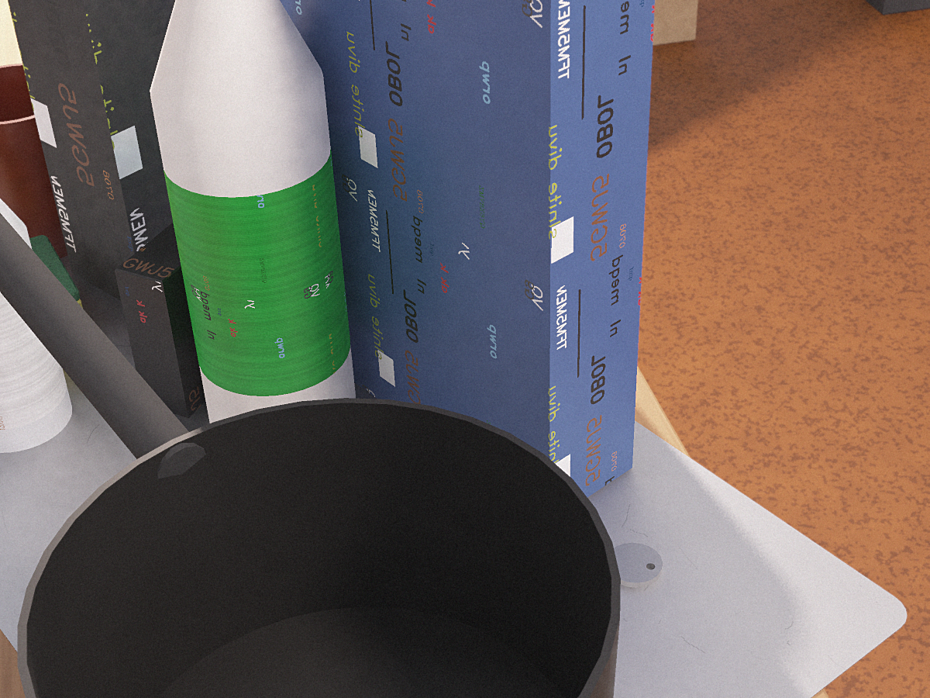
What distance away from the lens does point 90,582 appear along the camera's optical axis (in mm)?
520

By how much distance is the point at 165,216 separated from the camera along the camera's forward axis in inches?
31.06

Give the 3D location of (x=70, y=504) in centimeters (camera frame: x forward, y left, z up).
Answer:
(68.2, 19.0, -7.5)

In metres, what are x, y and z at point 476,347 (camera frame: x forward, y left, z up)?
(0.644, -0.005, 0.001)

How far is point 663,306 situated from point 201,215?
159.4 cm

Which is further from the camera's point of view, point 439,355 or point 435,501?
point 439,355

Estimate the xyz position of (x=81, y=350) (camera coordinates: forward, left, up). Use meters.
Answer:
(0.569, 0.154, -0.001)

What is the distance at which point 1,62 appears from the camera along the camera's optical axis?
3.593ft

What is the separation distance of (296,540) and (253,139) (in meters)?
0.170

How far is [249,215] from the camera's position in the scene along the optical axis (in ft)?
2.036

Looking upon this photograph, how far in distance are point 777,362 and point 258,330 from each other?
1.488 meters

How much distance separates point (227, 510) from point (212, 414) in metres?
0.148

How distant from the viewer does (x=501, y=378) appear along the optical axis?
2.095 ft

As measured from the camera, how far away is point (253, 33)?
1.932ft

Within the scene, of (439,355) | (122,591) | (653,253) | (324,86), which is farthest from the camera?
(653,253)

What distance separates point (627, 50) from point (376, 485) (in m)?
0.199

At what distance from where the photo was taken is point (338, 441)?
0.564 metres

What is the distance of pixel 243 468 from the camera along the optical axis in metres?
0.560

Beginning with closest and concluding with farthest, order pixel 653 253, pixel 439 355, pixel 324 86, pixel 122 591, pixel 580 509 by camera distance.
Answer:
pixel 580 509
pixel 122 591
pixel 324 86
pixel 439 355
pixel 653 253

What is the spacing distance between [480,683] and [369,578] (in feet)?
0.219

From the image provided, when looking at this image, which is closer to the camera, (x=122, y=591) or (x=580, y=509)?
(x=580, y=509)

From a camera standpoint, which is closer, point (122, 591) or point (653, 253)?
point (122, 591)

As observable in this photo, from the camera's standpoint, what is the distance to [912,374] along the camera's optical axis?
2007 mm
